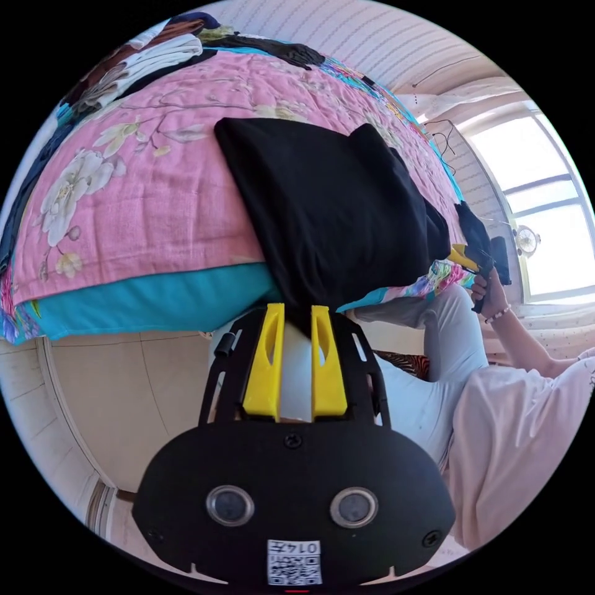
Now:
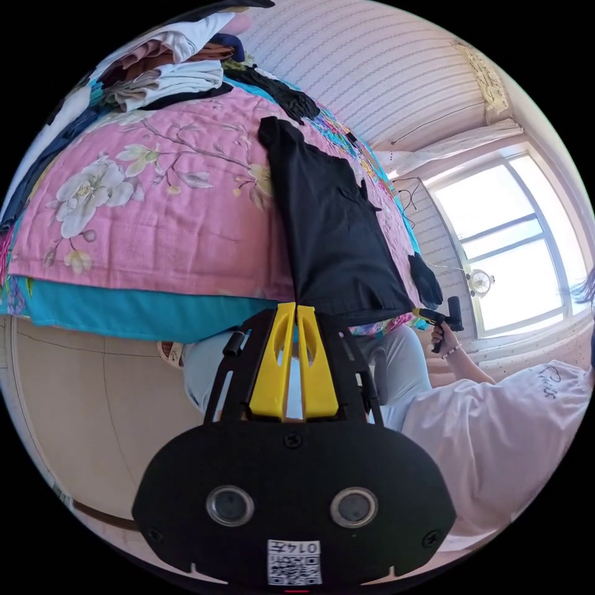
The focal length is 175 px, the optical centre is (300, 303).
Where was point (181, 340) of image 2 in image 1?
[200, 325]
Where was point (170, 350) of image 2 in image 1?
hidden
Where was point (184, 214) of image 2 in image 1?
[176, 173]
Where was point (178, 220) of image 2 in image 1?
[169, 181]
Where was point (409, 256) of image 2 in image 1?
[455, 205]
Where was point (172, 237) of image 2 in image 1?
[164, 203]
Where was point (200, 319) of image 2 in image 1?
[217, 297]
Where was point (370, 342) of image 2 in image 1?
[419, 303]
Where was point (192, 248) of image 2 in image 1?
[191, 210]
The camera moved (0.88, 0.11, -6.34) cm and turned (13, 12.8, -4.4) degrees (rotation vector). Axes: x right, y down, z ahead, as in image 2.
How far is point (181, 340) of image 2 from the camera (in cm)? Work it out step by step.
Match in image 1: (200, 325)
Lens distortion: too large to triangulate
Depth by eye ~ 21.2 cm
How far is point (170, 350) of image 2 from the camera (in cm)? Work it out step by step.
Match in image 1: hidden, so can't triangulate
Depth by eye ~ 49.3 cm
